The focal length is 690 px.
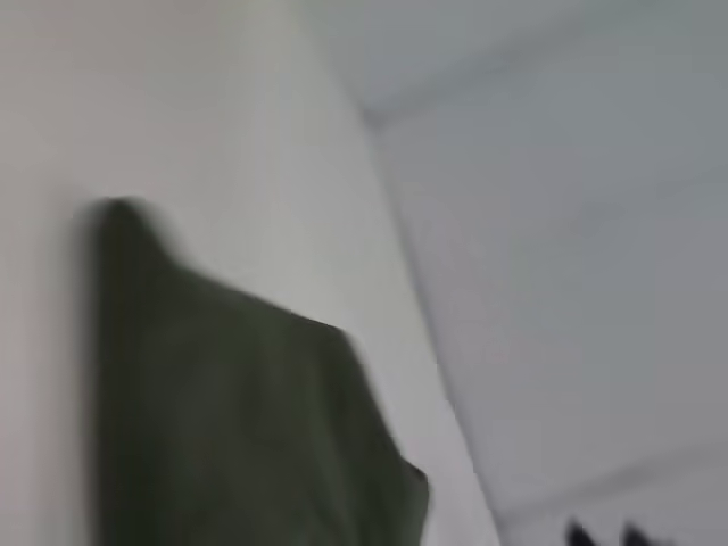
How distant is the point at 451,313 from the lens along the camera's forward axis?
104.9cm

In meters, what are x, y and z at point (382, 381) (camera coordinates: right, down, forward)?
(0.025, 0.098, 0.650)

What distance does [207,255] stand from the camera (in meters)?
0.395

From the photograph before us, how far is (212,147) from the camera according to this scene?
0.461 metres

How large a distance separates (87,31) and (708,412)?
78.7cm

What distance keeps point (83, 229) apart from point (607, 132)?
0.940 m

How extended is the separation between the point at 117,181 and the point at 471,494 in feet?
2.129

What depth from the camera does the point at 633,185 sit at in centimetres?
100.6

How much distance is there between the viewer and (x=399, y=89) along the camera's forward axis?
46.41 inches

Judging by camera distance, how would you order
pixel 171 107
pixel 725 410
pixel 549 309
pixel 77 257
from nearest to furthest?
1. pixel 77 257
2. pixel 171 107
3. pixel 725 410
4. pixel 549 309

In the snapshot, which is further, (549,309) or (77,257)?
(549,309)

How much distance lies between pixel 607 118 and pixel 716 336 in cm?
38.3

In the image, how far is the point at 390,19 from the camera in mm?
1062

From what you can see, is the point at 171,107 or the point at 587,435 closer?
the point at 171,107

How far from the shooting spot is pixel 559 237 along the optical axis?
1.022 metres

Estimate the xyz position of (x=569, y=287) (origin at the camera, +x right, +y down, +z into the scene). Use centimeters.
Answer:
(30.1, 1.3, 98.1)

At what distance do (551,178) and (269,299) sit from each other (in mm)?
733

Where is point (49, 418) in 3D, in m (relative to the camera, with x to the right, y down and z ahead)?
(-0.103, 0.047, 0.235)

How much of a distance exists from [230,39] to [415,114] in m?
0.697

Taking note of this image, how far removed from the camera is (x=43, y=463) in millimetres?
226

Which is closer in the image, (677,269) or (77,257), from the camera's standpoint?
(77,257)

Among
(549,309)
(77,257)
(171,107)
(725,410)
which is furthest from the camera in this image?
(549,309)

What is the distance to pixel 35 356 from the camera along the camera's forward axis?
240 millimetres
